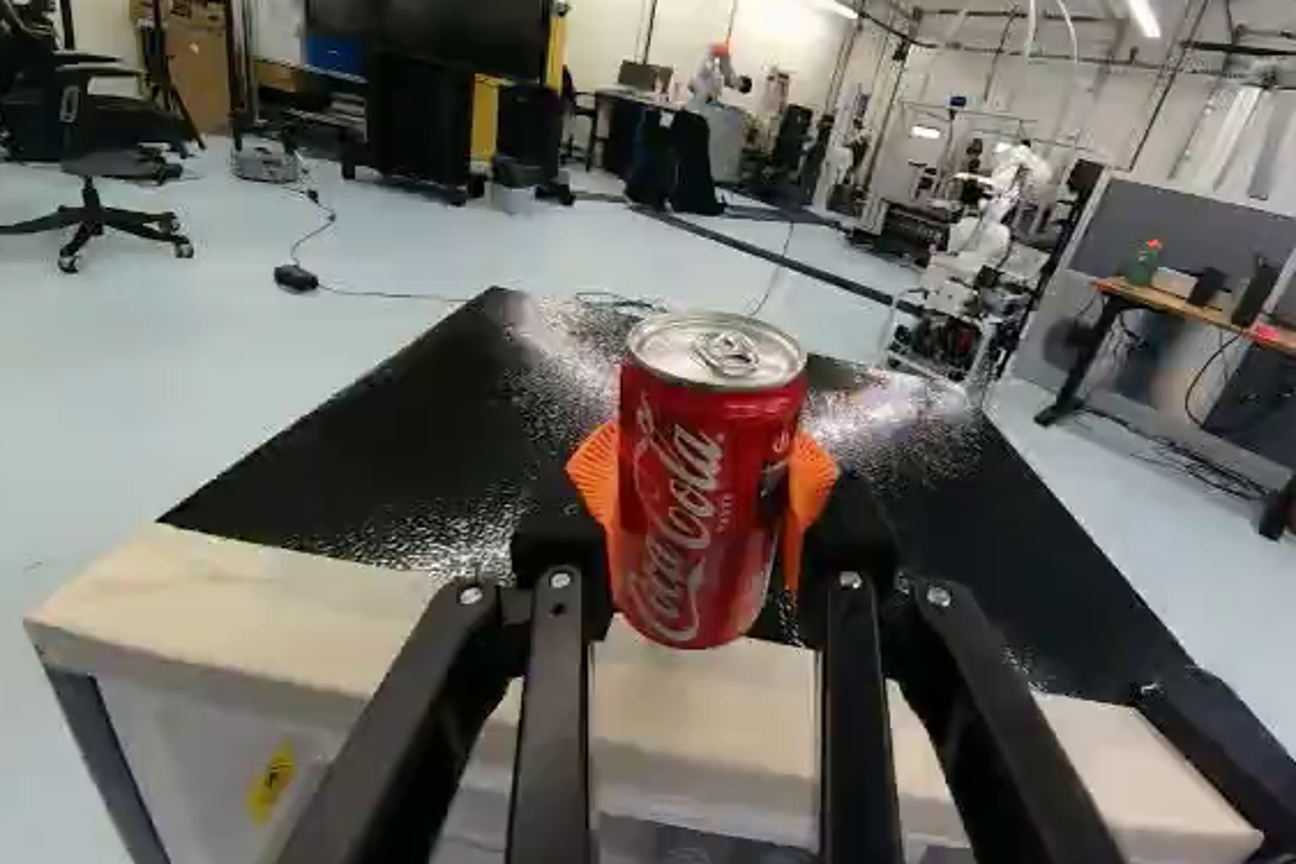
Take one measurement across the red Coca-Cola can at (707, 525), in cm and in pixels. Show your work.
True span ≈ 12.2 cm
Edge pixels: (703, 645), (716, 313)
Apparent span = √((716 − 703)² + (645 − 313)²) = 332 px
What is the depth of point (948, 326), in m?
2.810
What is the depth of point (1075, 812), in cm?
8.2
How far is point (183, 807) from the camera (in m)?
0.216
